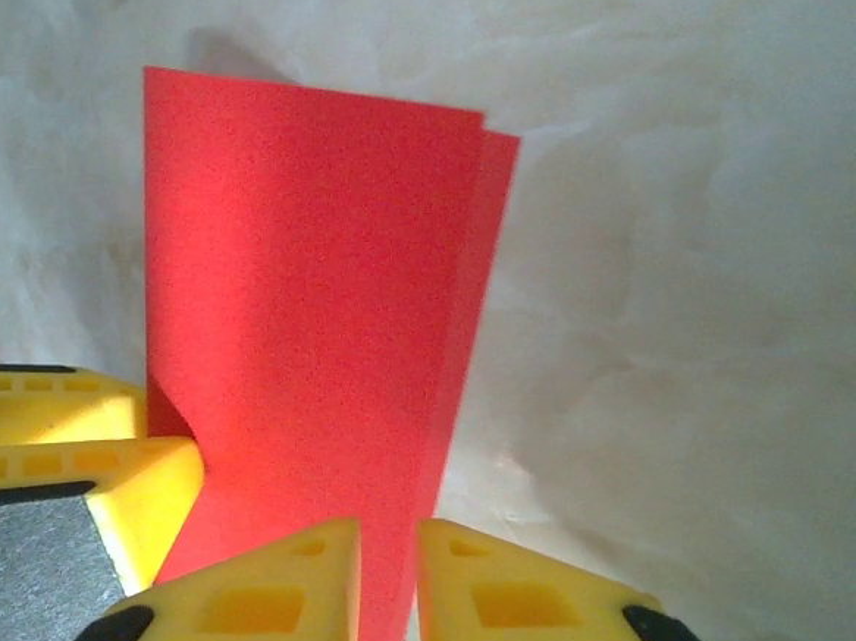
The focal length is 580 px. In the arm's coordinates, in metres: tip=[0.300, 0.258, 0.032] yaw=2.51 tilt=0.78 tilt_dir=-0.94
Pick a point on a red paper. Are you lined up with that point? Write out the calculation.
Red paper: at (322, 220)
Going straight down, the gripper lands at: (470, 495)
Error right in the image ~ -0.036 m
Error up in the image ~ 0.051 m
Image right, in the arm's axes = (cos(yaw), sin(yaw)) = (cos(2.51), sin(2.51)) = (-0.807, 0.590)
Image up, in the arm's axes = (-sin(yaw), cos(yaw)) = (-0.590, -0.807)
Move = error right * image right + error up * image up = -0.036 * (-0.807, 0.590) + 0.051 * (-0.590, -0.807) = (-0.001, -0.062) m
New position = tip + move = (0.300, 0.258) + (-0.001, -0.062) = (0.299, 0.196) m
Distance to move = sqrt((-0.001)**2 + (-0.062)**2) = 0.062 m
Lined up (within 0.02 m)? 0.062 >= 0.02, so no
